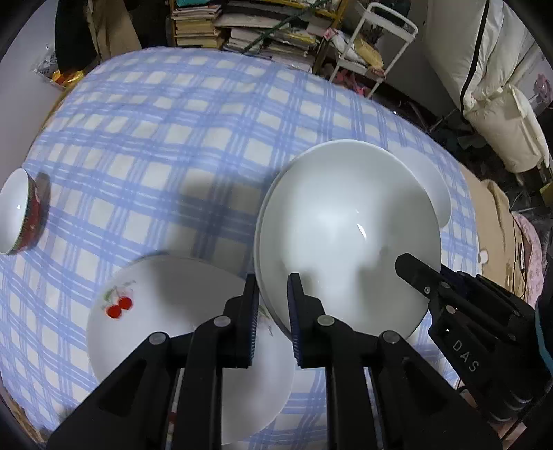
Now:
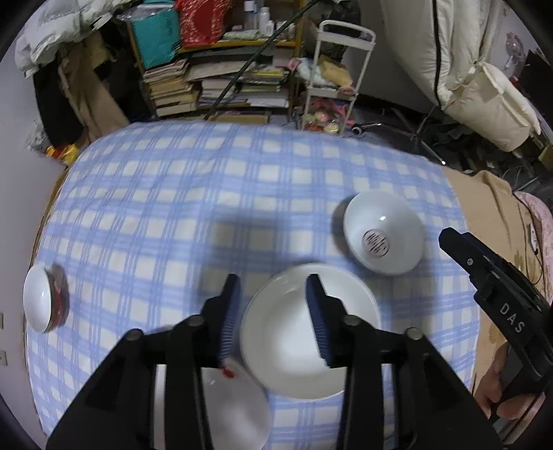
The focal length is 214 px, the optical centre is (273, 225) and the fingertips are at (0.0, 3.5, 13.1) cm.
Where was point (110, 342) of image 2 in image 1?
[89, 268]
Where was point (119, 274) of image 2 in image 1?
[119, 181]
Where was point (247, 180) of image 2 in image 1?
[289, 109]
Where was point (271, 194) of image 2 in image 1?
[311, 127]
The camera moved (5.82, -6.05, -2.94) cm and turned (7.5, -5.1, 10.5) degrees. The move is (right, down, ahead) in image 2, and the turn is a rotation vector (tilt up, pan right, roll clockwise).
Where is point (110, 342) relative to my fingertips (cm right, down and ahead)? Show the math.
In image 1: (89, 268)
Lens distortion: too large to triangulate
Estimated depth ≈ 19.4 cm
Right of the camera ≈ -22.3 cm
Down from the camera ≈ 16.0 cm
Offset = (right, down, depth) − fingertips = (-22.3, 16.0, 19.4) − (0.0, 3.5, 13.1) = (-22.3, 12.5, 6.3) cm
Between the fingers? no
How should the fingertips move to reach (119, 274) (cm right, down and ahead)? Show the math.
In image 1: (119, 181)
Lens distortion: too large to triangulate
Estimated depth ≈ 23.3 cm
Right of the camera ≈ -21.4 cm
Down from the camera ≈ 6.8 cm
Offset = (right, down, depth) − fingertips = (-21.4, 6.8, 23.3) − (0.0, 3.5, 13.1) = (-21.4, 3.3, 10.2) cm
Between the fingers? no
